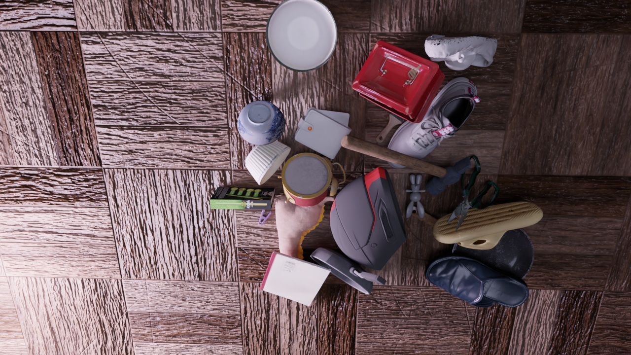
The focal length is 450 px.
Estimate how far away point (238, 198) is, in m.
1.117
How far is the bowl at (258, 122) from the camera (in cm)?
103.7
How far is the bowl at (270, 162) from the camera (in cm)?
107.9
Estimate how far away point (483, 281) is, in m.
1.103
